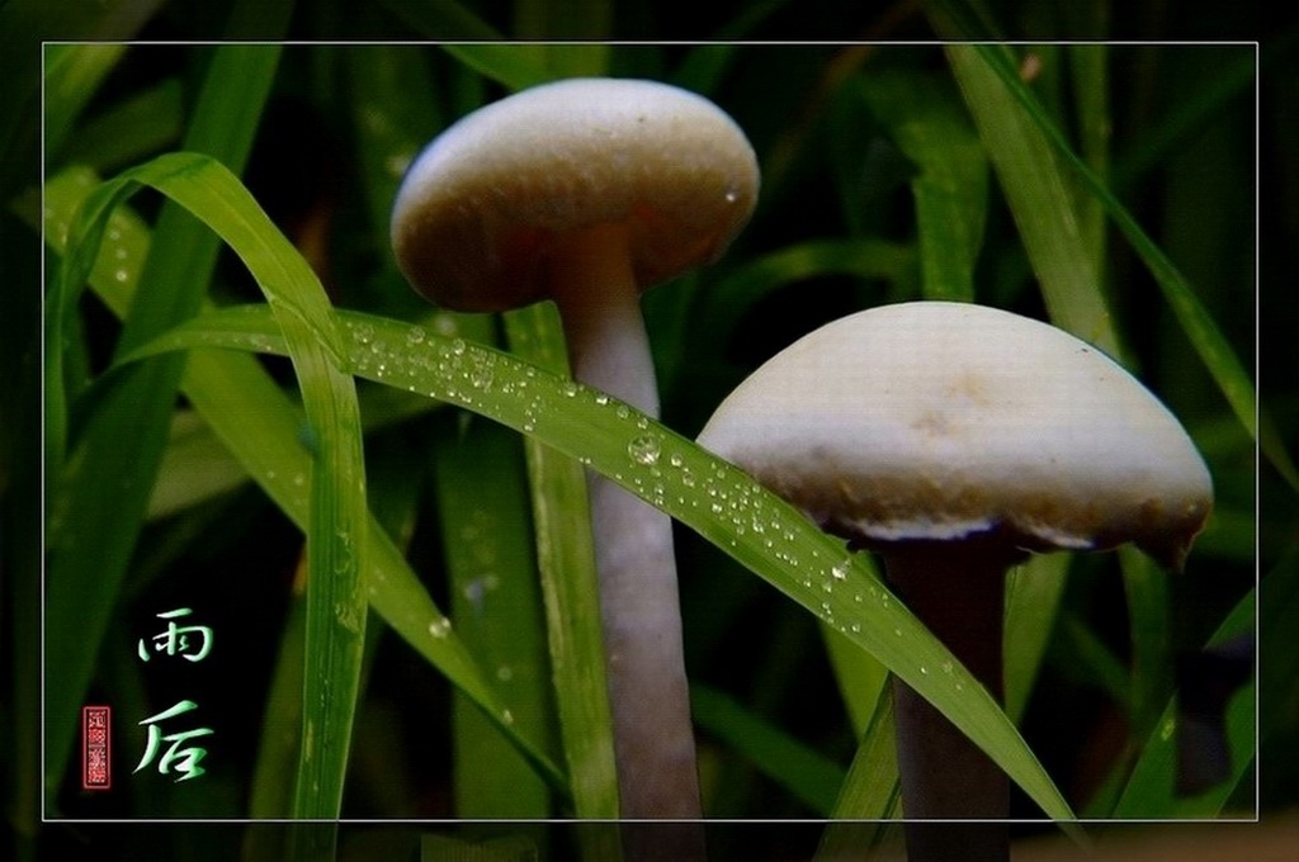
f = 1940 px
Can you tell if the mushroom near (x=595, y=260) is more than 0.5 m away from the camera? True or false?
false
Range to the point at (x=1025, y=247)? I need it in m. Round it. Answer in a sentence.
Relative to the camera, the point at (x=1025, y=247) sits at a depth of 0.20 m.
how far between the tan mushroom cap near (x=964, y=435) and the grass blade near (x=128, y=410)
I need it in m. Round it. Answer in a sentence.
A straight line from the tan mushroom cap near (x=964, y=435) to the grass blade near (x=128, y=410) would be 0.09 m long.
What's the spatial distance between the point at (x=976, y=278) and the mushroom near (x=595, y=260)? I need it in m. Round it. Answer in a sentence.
The real-world distance between the point at (x=976, y=278) and the mushroom near (x=595, y=260) is approximately 0.04 m.
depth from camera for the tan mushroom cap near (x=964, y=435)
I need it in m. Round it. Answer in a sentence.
The tan mushroom cap near (x=964, y=435) is at a depth of 0.18 m.
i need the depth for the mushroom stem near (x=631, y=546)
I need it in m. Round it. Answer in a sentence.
The z-distance from the camera to the mushroom stem near (x=631, y=546) is 0.20 m.
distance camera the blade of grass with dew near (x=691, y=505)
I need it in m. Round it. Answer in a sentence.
From the lens, the blade of grass with dew near (x=691, y=505) is about 0.19 m away.
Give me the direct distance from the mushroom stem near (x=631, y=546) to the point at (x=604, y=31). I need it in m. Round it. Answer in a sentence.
The vector from the mushroom stem near (x=631, y=546) to the point at (x=604, y=31) has a length of 0.05 m.
